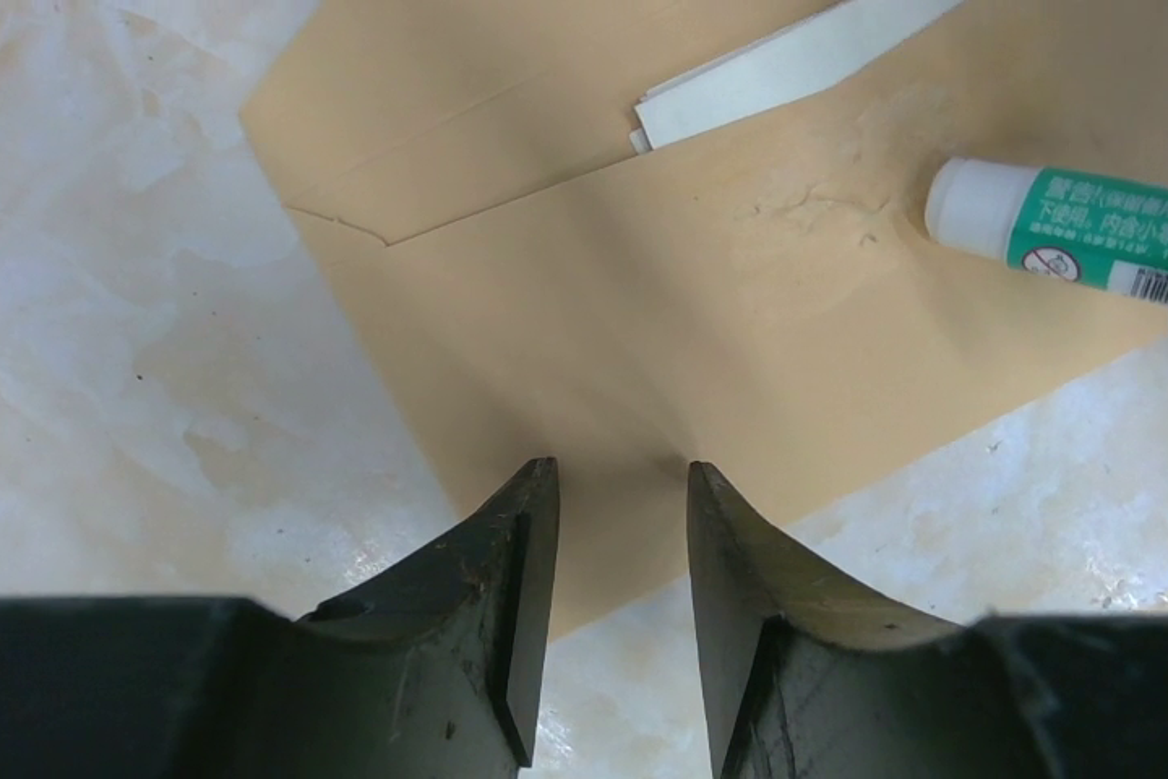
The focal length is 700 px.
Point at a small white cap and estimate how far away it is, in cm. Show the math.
Position in the image: (980, 190)
Endpoints: (967, 250), (990, 163)
Size in pixels = sqrt((990 - 967)^2 + (250 - 163)^2) = 90 px
True size: about 1.7 cm
Depth = focal length * true size / size in pixels = 700 * 1.7 / 90 = 13.2 cm
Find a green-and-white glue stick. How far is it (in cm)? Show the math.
Position in the image: (1123, 236)
Endpoints: (1084, 283), (1101, 175)
Size in pixels = sqrt((1101 - 1084)^2 + (283 - 175)^2) = 109 px
True size: about 1.9 cm
Depth = focal length * true size / size in pixels = 700 * 1.9 / 109 = 12.2 cm
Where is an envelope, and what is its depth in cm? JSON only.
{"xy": [631, 315], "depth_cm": 14.9}
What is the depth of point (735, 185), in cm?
14.7
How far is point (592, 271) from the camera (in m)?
0.147
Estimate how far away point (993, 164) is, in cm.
13.8
